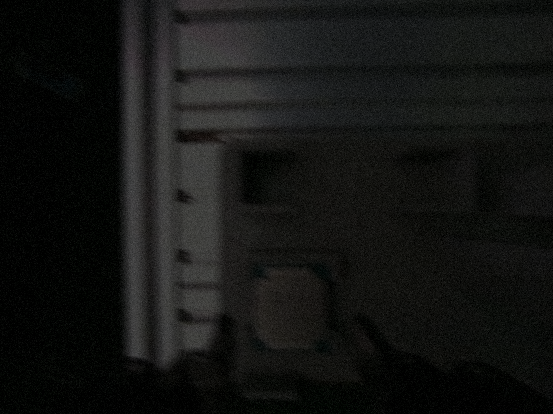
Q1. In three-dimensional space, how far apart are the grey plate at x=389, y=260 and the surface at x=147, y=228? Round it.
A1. About 0.16 m.

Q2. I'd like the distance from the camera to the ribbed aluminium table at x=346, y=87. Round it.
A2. About 0.22 m.

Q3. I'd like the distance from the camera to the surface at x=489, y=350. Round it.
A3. About 0.21 m.

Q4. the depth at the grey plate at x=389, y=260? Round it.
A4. About 0.21 m.

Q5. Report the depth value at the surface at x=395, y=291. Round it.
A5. About 0.22 m.

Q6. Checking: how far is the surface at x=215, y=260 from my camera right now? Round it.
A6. About 0.23 m.

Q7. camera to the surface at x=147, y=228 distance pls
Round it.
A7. About 0.23 m.

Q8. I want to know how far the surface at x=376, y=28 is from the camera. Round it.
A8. About 0.22 m.

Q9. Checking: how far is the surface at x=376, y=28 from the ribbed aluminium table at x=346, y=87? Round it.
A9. About 0.04 m.

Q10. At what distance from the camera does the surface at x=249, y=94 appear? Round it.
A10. About 0.23 m.

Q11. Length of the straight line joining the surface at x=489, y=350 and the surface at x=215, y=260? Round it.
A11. About 0.18 m.

